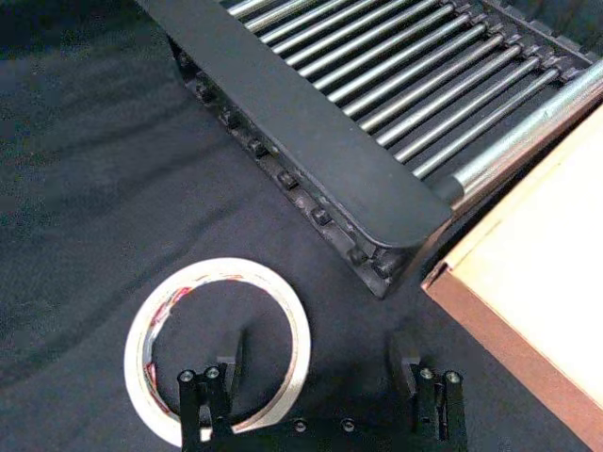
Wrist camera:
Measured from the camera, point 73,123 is 11 inches away.
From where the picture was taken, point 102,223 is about 9 inches away.
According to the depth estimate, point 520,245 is 8 inches from the camera.
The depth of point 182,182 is 10 inches.
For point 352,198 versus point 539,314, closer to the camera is point 352,198.
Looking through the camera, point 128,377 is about 7 inches away.
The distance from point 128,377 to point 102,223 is 4 inches.
